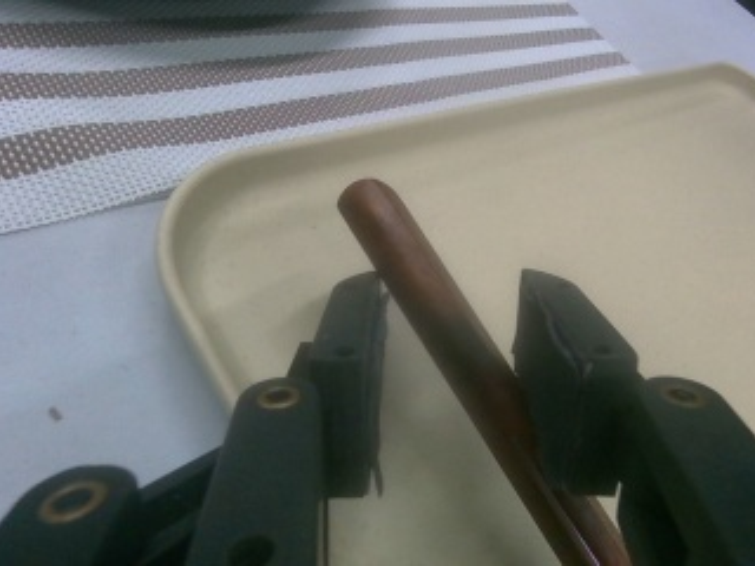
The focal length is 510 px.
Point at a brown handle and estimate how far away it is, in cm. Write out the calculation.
Pixel: (432, 307)
Opposite edges: (455, 397), (506, 364)
Apparent span = sqrt((506 - 455)**2 + (397 - 364)**2) = 61 px
True span ~ 1.1 cm
Distance from the camera = focal length * true span / apparent span = 510 * 1.1 / 61 = 9.2 cm
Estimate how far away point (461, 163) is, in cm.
17.8
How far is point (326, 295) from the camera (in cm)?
12.9
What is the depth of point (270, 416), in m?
0.064
